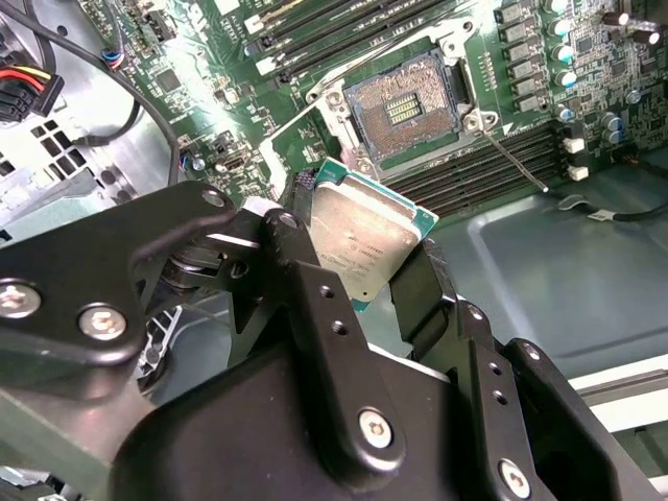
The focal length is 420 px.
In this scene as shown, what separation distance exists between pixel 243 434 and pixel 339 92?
21.7 centimetres

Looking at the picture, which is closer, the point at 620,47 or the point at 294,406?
the point at 294,406

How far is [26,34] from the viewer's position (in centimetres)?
21.2

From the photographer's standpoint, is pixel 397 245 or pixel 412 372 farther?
pixel 397 245

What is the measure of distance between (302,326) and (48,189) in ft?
0.75

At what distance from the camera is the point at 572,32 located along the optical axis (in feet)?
0.74

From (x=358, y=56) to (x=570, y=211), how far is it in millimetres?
162

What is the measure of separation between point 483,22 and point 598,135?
105 mm

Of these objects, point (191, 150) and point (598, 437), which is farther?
point (191, 150)

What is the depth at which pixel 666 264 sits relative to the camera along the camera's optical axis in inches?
7.94

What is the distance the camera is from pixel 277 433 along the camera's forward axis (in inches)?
2.49

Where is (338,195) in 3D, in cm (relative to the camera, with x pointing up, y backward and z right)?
(1.7, -14.0, 0.2)

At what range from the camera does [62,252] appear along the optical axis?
2.84 inches

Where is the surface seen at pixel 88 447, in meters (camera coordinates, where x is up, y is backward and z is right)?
(-0.028, -0.057, -0.034)

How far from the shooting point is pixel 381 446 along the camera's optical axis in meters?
0.06

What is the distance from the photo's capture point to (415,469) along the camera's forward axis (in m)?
0.07

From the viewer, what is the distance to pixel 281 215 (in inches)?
4.69

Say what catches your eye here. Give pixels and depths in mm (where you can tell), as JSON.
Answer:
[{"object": "cpu", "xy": [360, 238], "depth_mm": 147}, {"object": "thin wire lever", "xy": [511, 157]}]
